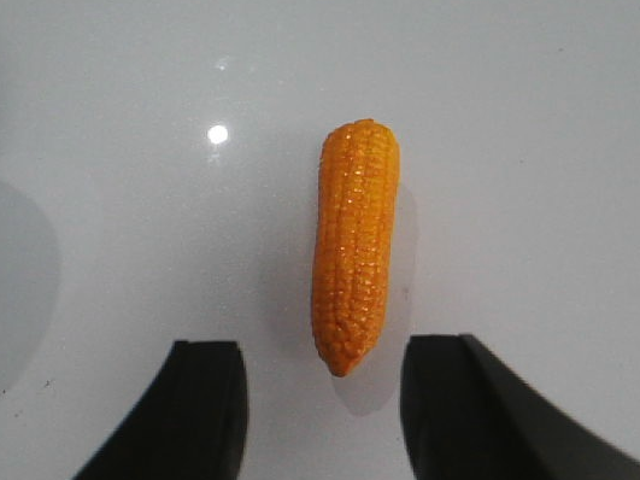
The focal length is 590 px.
**What's the range from the camera to the spot at pixel column 326, row 33 (m)? Return JSON.**
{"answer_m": 0.396}

**please estimate depth for the spot at pixel column 234, row 390
(in m) Return JSON.**
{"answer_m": 0.101}

**Say whether the spot at pixel column 383, row 410 sits closer to the lens than the spot at pixel column 210, row 445 does. Return JSON.**
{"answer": false}

